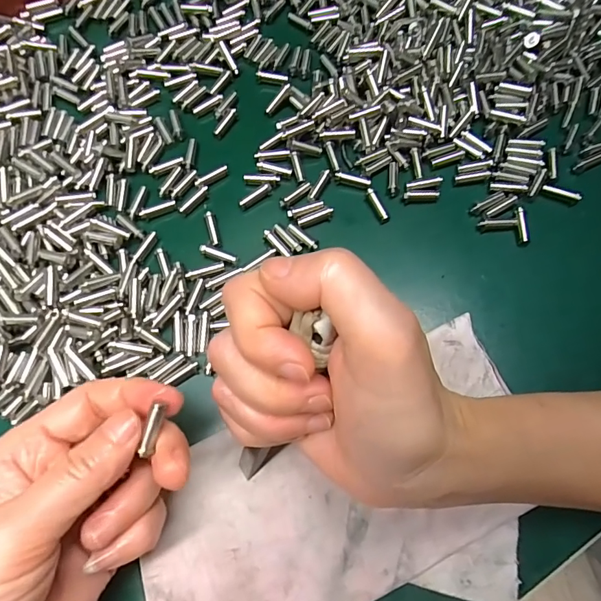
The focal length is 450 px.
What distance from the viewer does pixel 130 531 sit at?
164mm

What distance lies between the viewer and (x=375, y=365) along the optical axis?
4.94 inches

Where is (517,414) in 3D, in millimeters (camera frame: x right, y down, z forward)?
(73, 38, 152)

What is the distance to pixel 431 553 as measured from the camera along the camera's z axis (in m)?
0.193

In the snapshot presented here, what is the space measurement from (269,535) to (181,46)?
0.292 metres

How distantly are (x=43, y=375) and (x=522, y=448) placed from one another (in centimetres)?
21.1

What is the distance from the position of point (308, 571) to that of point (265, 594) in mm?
20

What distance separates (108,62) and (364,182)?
18.2 cm

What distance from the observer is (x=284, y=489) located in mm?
205

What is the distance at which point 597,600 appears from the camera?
370 millimetres

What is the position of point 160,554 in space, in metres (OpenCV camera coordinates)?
(-0.060, 0.110, 0.196)

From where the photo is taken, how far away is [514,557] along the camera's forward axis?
7.65 inches

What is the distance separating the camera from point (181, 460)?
0.159 metres

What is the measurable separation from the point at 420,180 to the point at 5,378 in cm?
24.0

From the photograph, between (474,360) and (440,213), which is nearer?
(474,360)

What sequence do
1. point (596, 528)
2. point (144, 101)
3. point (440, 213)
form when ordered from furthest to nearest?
point (144, 101)
point (440, 213)
point (596, 528)

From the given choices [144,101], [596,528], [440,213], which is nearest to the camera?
[596,528]

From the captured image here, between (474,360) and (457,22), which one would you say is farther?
(457,22)

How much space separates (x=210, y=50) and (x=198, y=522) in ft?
0.906

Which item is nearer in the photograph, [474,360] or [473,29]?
[474,360]

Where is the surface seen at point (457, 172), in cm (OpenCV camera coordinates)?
(9.0, -7.4, 26.0)

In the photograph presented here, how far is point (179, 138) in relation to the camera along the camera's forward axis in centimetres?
27.2

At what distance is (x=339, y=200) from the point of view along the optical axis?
0.856ft
